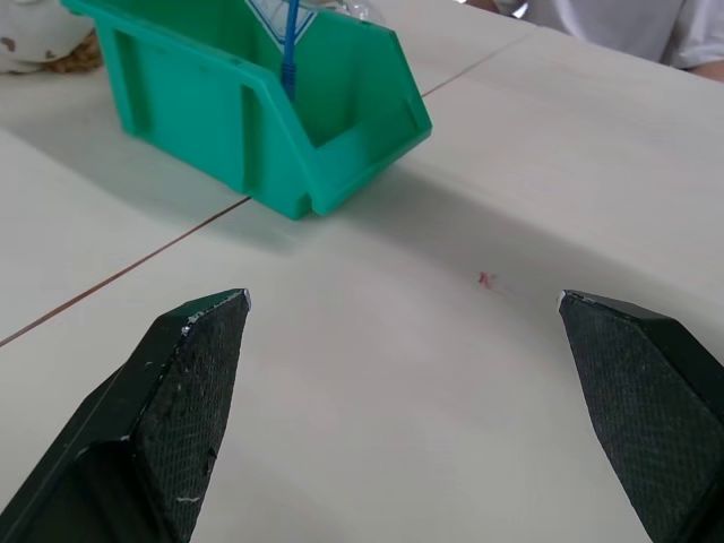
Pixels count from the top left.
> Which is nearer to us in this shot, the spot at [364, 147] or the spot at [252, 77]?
The spot at [252, 77].
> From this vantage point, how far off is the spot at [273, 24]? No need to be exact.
11 inches.
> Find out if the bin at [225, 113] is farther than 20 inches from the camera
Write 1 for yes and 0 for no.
0
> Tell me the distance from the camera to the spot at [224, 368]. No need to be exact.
3 inches.
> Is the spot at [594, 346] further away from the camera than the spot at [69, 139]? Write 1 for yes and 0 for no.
0
